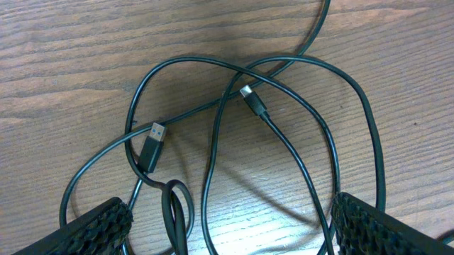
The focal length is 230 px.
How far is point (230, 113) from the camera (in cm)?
19.7
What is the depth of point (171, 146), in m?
0.194
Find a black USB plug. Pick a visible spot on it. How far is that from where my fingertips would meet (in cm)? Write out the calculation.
Where the fingertips would meet: pixel (226, 209), depth ≈ 9.5 cm
Black USB plug: pixel (153, 144), depth ≈ 18.1 cm
Ahead = object depth − fingertip depth = 18.1 − 9.5 = 8.6 cm
Right of the fingertips ≈ -5.8 cm
Down from the fingertips ≈ -2.1 cm
Straight-line distance = √(ahead² + right² + down²) = √(8.6² + (-5.8)² + (-2.1)²) = 10.6 cm
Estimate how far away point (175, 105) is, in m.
0.197
